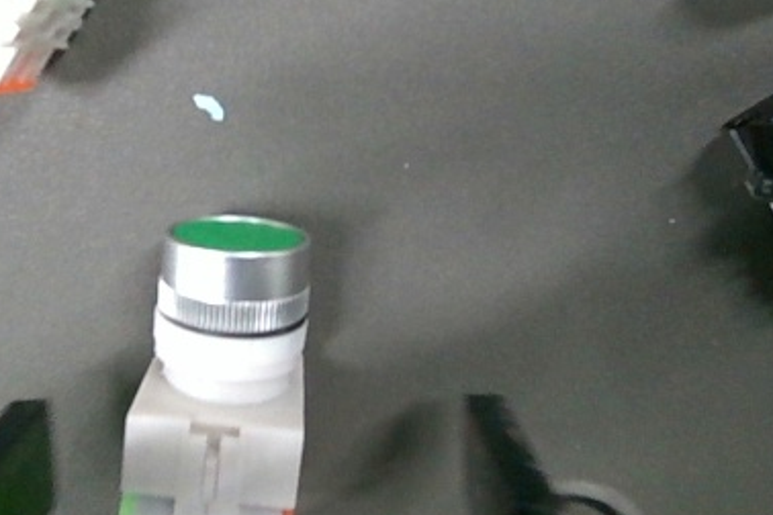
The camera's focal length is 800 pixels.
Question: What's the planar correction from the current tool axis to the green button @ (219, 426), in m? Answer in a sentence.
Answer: The lateral and vertical move bringing the gripper in line with the green button @ (219, 426) is 0.005 m to the left and 0.019 m up.

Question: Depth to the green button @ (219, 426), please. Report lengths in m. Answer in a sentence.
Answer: The green button @ (219, 426) appears at a camera distance of 0.135 m.

